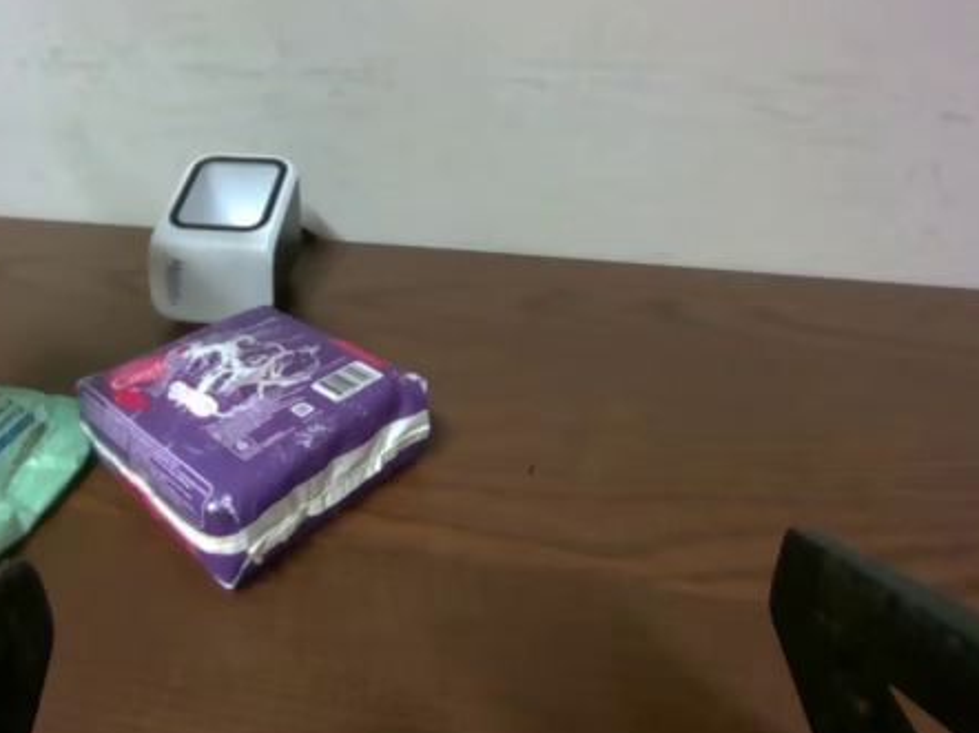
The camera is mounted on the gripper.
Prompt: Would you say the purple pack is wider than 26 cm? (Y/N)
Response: N

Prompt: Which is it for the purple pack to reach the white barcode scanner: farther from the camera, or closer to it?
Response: farther

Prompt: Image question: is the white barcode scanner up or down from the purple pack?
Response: up

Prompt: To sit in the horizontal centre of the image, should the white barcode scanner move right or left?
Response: right

